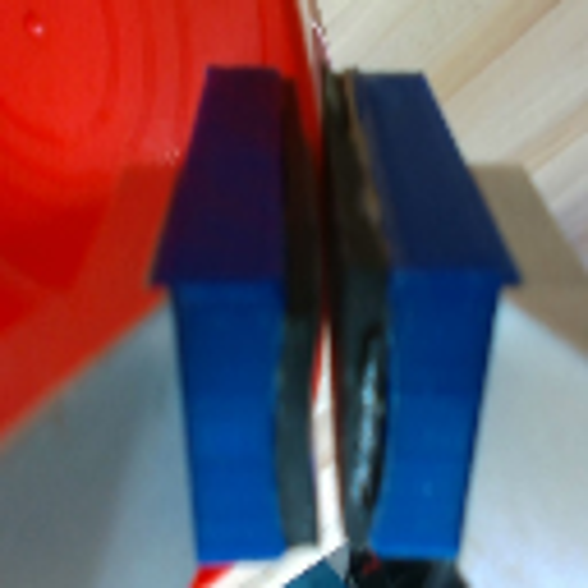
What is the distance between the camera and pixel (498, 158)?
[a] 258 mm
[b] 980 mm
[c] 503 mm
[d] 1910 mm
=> [c] 503 mm
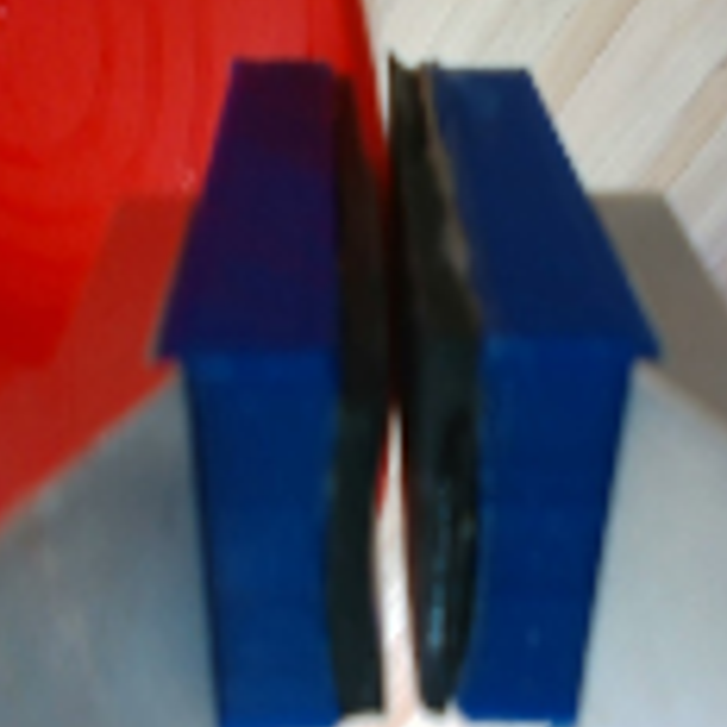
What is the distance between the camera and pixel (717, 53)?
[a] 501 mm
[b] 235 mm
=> [a] 501 mm
